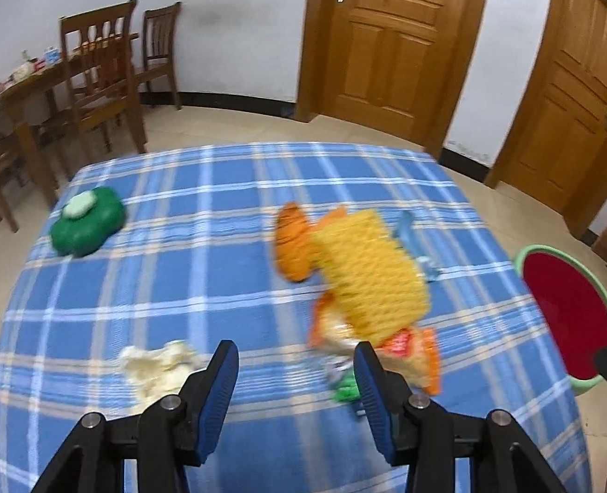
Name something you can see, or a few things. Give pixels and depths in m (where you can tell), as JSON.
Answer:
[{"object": "yellow foam net", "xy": [372, 276]}, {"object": "bin", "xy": [570, 313]}, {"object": "worktop", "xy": [228, 292], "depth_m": 0.215}, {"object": "crumpled tissue", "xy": [158, 369], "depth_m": 0.137}, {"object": "orange wrapper", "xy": [418, 357], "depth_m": 0.170}, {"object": "green box", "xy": [89, 225], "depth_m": 0.222}]

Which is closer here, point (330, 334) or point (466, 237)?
point (330, 334)

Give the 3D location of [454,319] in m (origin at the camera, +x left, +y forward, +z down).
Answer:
(-0.129, 0.213, 0.060)

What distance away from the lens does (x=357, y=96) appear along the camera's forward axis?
175.6 centimetres

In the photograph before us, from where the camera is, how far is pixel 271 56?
1.562 meters

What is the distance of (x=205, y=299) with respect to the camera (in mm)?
209

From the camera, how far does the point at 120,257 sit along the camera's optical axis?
0.228 m

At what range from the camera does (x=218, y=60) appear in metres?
1.657

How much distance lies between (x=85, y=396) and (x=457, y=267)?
13.50 inches

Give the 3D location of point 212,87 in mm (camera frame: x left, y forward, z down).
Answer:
(666, 1831, -1207)

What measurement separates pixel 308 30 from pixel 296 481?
1.895 meters

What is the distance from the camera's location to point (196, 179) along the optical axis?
318 millimetres

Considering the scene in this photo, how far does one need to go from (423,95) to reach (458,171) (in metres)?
0.545

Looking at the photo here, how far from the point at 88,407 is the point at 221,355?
0.144m

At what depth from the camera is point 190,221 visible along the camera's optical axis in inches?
10.50

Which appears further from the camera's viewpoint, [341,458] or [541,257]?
[541,257]

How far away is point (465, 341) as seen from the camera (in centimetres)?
19.9

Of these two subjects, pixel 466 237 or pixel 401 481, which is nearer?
pixel 401 481
